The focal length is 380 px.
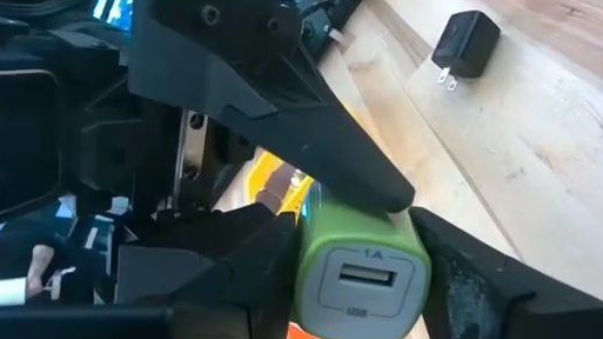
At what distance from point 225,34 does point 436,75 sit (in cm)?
26.1

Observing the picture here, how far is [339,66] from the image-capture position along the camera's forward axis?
0.504m

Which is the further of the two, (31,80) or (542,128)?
(542,128)

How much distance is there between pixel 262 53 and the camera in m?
0.120

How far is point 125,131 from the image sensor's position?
12.7 cm

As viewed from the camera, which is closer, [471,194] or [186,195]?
[186,195]

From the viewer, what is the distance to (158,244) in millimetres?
125

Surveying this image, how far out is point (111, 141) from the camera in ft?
0.410

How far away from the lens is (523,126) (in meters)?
0.234

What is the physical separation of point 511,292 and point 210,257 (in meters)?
0.089

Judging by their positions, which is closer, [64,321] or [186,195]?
[64,321]

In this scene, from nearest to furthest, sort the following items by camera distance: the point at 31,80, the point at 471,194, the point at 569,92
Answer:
the point at 31,80, the point at 569,92, the point at 471,194

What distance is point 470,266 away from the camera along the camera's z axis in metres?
0.069

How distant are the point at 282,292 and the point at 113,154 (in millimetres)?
80

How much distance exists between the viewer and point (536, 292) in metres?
0.060

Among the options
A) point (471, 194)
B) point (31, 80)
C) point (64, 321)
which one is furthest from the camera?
point (471, 194)

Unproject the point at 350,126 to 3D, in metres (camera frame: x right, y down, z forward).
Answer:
(0.014, -0.012, 0.105)

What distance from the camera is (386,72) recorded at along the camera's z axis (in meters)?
0.397

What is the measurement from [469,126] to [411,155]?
56 mm

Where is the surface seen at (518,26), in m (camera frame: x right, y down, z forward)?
(0.159, -0.104, 0.267)

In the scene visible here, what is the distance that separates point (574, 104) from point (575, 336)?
0.217m

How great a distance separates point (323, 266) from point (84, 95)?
95mm

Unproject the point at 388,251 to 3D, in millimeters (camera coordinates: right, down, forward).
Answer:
(19, 17, 81)
